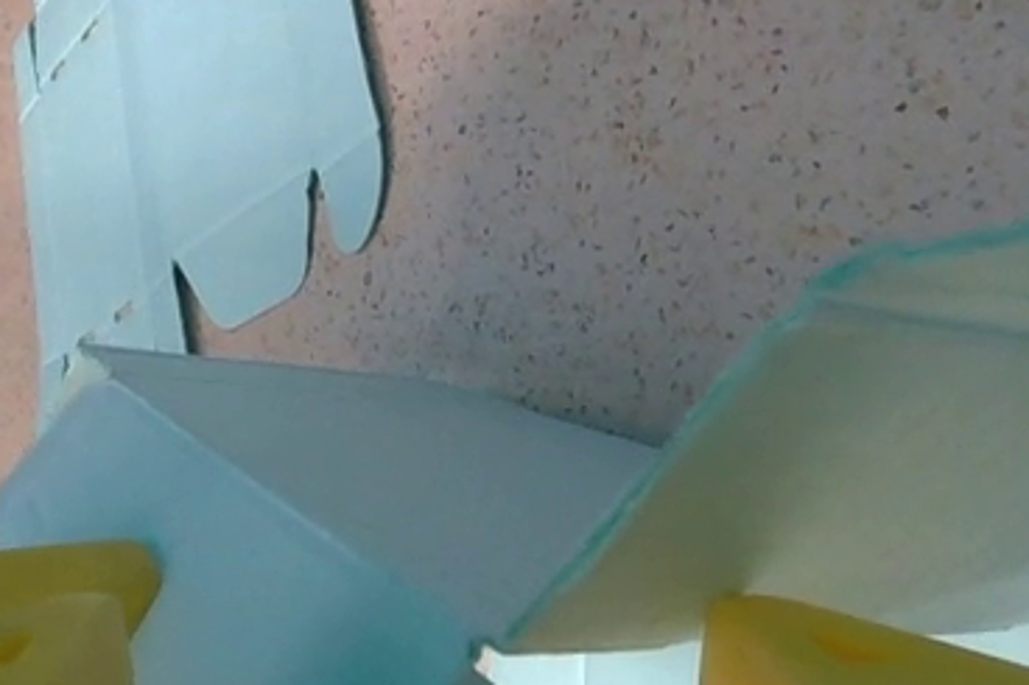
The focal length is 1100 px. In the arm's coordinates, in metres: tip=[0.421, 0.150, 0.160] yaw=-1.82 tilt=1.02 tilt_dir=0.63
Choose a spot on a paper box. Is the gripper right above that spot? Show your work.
Paper box: pixel (314, 664)
Spot straight below the gripper: (460, 637)
Gap right in the image ≈ -0.019 m
Gap up in the image ≈ -0.006 m
Image right, in the arm's axes = (cos(yaw), sin(yaw)) = (cos(-1.82), sin(-1.82)) = (-0.247, -0.969)
Image up, in the arm's axes = (-sin(yaw), cos(yaw)) = (0.969, -0.247)
Move = gap right × image right + gap up × image up = -0.019 × (-0.247, -0.969) + (-0.006) × (0.969, -0.247) = (-0.001, 0.020) m
Goal = tip + move = (0.421, 0.150) + (-0.001, 0.020) = (0.420, 0.170) m
Distance to move = √((-0.001)² + 0.020²) = 0.02002 m
Lined up (within 0.02 m)? 0.02002 ≥ 0.02, so no
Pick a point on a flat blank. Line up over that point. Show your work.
Flat blank: pixel (185, 93)
Spot straight below the gripper: (460, 637)
Gap right in the image ≈ -0.329 m
Gap up in the image ≈ 0.137 m
Image right, in the arm's axes = (cos(yaw), sin(yaw)) = (cos(-1.82), sin(-1.82)) = (-0.247, -0.969)
Image up, in the arm's axes = (-sin(yaw), cos(yaw)) = (0.969, -0.247)
Move = gap right × image right + gap up × image up = -0.329 × (-0.247, -0.969) + 0.137 × (0.969, -0.247) = (0.214, 0.285) m
Goal = tip + move = (0.421, 0.150) + (0.214, 0.285) = (0.635, 0.435) m
Distance to move = √(0.214² + 0.285²) = 0.356 m
Lined up before moving (within 0.02 m)? 0.356 ≥ 0.02, so no
